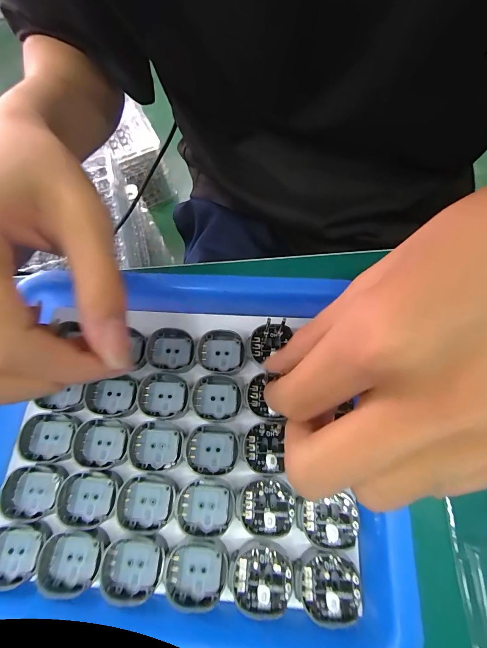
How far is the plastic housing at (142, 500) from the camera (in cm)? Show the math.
Endpoints: (116, 503), (173, 503)
True span: about 2.8 cm
Span in the image = 173 - 116 = 57 px
Focal length: about 310 px
Distance from the camera = focal length * true span / span in the image = 310 * 2.8 / 57 = 15.2 cm
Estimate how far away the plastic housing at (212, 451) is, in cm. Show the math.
Endpoints: (186, 451), (238, 451)
True span: about 2.8 cm
Span in the image = 238 - 186 = 52 px
Distance from the camera = focal length * true span / span in the image = 310 * 2.8 / 52 = 16.7 cm
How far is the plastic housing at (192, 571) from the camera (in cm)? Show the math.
Endpoints: (197, 539), (197, 612)
True span: about 3.3 cm
Span in the image = 612 - 539 = 73 px
Distance from the camera = focal length * true span / span in the image = 310 * 3.3 / 73 = 14.0 cm
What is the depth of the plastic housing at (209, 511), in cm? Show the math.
Endpoints: (176, 508), (234, 508)
True span: about 2.8 cm
Span in the image = 234 - 176 = 58 px
Distance from the camera = focal length * true span / span in the image = 310 * 2.8 / 58 = 15.0 cm
